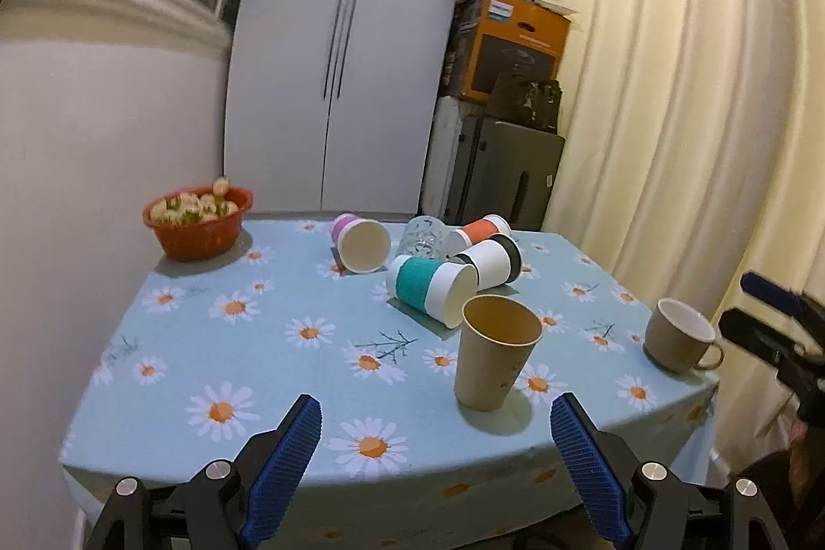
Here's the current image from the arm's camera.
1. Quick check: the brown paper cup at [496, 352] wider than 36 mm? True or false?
true
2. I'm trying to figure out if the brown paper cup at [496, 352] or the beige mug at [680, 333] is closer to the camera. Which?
The closer one is the brown paper cup.
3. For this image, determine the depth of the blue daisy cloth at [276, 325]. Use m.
Its depth is about 0.359 m.
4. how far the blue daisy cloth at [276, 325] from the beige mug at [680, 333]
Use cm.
~48.1 cm
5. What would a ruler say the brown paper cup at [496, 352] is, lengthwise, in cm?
10.4 cm.
